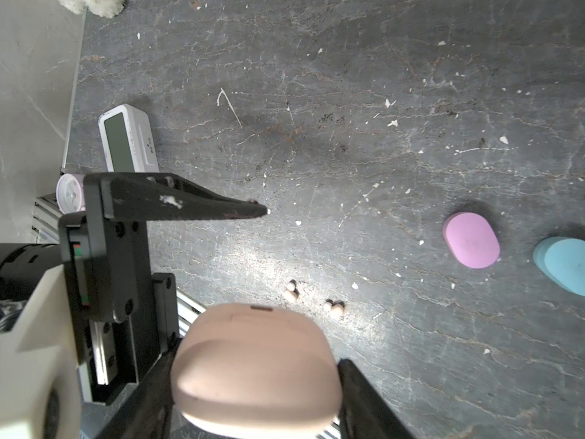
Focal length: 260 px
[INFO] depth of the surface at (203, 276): 0.436 meters
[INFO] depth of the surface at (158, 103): 0.433 meters
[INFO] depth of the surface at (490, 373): 0.342 meters
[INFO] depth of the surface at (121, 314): 0.122 meters
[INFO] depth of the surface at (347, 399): 0.088 meters
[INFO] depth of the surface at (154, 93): 0.433 meters
